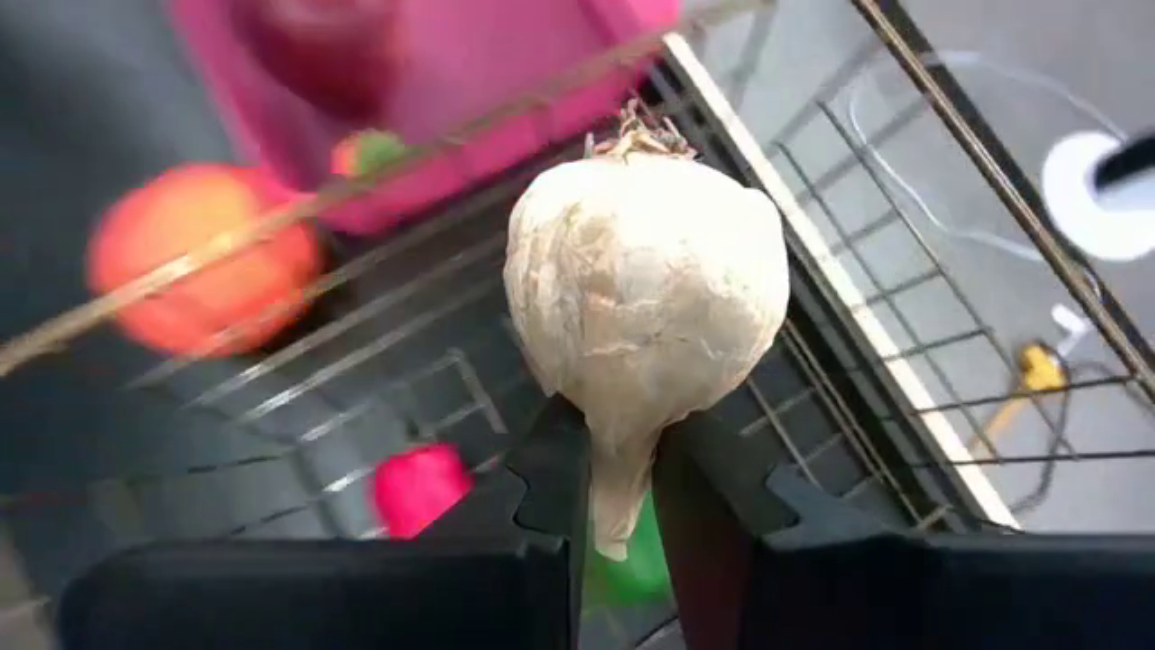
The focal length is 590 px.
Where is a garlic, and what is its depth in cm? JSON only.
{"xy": [646, 282], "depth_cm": 7.4}
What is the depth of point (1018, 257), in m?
1.247
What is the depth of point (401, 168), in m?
0.161
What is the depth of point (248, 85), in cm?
25.0
